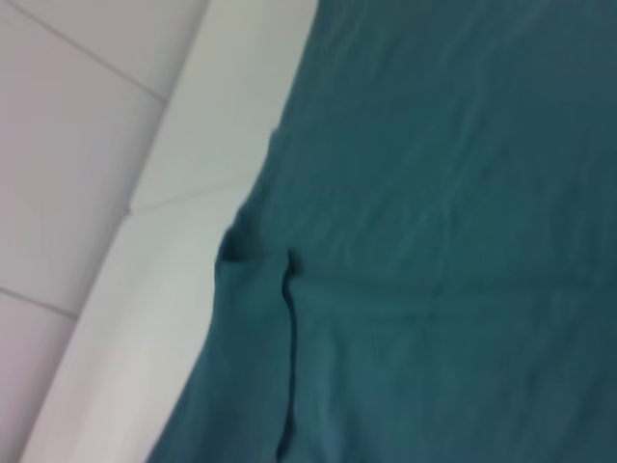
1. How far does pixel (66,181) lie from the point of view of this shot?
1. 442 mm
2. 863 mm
2.
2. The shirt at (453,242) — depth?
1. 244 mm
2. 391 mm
2.
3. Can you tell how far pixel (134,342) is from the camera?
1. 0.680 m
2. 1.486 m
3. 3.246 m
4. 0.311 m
1.
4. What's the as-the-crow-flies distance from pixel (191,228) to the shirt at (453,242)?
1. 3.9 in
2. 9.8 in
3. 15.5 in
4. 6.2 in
3.
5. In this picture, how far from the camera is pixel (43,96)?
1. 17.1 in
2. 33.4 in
2.
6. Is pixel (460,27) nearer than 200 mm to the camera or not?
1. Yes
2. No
2.
